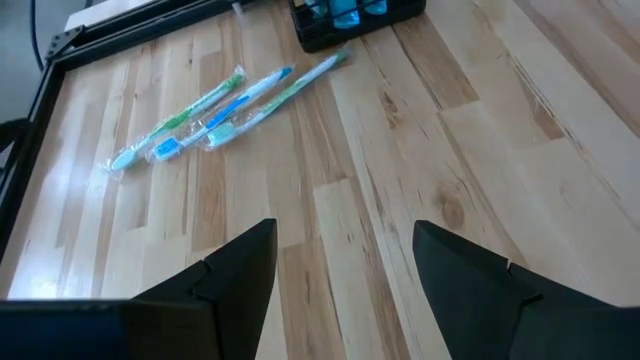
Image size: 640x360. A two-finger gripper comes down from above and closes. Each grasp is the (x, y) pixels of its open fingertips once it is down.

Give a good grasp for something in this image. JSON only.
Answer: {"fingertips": [[208, 156], [242, 116]]}

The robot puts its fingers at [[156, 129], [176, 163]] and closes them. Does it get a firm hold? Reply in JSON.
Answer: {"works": true}

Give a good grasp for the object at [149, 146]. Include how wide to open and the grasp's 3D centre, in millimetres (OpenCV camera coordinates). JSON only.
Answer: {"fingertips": [[169, 114], [203, 143]], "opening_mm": 81, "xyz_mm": [-162, -65, 383]}

